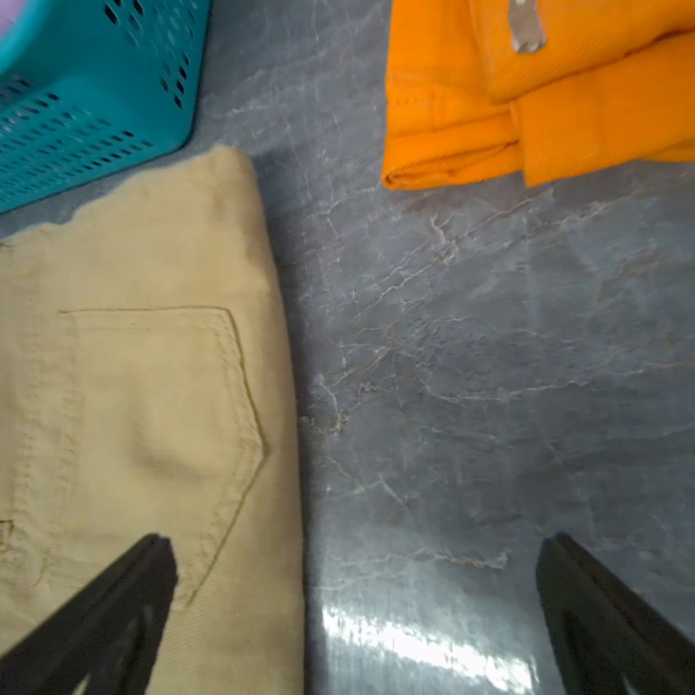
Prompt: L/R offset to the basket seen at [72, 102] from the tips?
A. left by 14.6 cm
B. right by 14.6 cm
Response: A

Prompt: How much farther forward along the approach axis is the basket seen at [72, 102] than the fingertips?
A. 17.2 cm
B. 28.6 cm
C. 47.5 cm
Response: A

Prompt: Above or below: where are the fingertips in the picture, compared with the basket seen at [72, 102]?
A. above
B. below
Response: B

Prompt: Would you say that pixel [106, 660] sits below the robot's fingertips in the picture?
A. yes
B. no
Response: A

